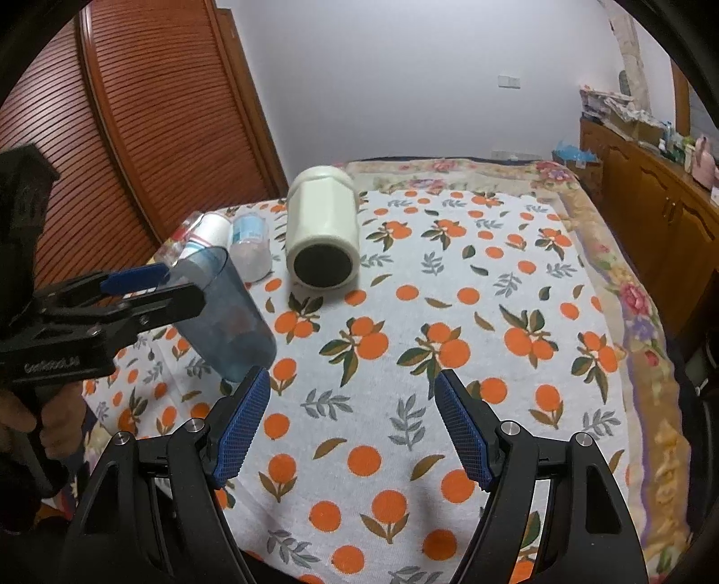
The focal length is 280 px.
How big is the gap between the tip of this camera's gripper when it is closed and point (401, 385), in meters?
0.070

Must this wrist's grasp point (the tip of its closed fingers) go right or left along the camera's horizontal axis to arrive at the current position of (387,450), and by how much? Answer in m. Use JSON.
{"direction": "right", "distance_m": 0.021}

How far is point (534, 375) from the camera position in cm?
16.2

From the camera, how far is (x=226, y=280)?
166mm

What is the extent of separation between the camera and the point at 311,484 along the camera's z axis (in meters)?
0.145

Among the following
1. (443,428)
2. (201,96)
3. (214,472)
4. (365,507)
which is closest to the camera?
(214,472)

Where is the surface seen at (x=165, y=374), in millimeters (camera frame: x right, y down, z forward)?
(-194, 80, 233)

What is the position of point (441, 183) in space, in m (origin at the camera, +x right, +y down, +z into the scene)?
(0.363, -0.465, 1.011)

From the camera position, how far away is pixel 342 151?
6.790 ft

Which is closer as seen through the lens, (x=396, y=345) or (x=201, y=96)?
(x=396, y=345)

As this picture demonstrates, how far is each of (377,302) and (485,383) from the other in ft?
0.390

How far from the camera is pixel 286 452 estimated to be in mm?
163

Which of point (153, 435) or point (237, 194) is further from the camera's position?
point (237, 194)

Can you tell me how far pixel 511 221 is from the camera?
0.983 ft

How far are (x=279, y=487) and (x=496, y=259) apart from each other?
0.909ft

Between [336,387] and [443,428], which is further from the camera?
[336,387]

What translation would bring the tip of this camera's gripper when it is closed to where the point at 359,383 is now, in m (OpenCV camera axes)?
(0.004, 0.026, 0.064)

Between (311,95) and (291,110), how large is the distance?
226 millimetres

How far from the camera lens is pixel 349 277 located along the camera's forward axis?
0.260m

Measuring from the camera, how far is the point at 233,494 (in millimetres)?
143

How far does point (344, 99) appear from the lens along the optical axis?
1.727 meters

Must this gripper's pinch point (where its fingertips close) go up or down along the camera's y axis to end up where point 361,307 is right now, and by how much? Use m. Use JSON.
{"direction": "up", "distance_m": 0.028}

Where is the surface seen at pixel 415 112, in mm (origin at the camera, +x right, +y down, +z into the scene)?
(466, -1362, 1671)

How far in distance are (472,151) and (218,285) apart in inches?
85.74

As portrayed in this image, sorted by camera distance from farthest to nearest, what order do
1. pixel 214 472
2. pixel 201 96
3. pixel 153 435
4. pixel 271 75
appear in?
pixel 271 75
pixel 201 96
pixel 153 435
pixel 214 472

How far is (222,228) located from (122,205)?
68.3 cm

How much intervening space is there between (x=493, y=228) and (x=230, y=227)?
345 mm
